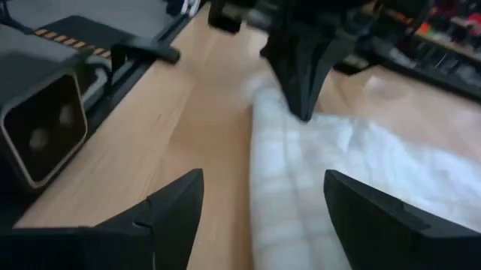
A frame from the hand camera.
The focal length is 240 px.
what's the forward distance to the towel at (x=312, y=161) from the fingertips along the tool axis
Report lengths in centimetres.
Approximately 6.5 centimetres.
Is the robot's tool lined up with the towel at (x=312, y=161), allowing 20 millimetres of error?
No
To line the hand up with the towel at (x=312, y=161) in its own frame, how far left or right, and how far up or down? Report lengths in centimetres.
Right 4.1 centimetres, down 2.5 centimetres.
